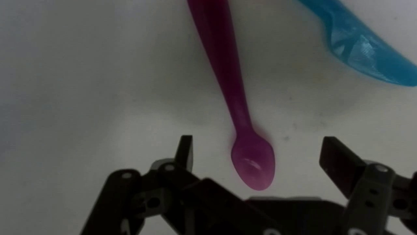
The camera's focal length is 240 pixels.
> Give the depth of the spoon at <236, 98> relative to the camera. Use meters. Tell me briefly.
Roughly 0.169 m.
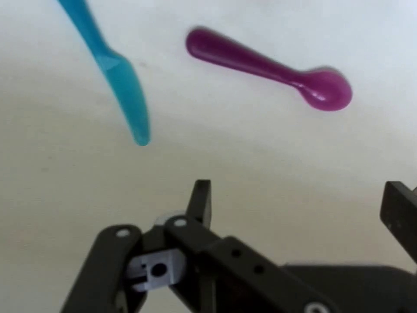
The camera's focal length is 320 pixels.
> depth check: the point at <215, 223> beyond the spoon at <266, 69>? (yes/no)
yes
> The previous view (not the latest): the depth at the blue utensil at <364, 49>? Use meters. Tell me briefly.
Roughly 0.149 m.
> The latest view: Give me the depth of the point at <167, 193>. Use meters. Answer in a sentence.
I'd estimate 0.313 m.
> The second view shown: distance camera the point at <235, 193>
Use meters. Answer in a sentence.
It's 0.319 m away.
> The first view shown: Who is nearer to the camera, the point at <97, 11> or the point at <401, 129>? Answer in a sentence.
Pretty sure it's the point at <97, 11>.
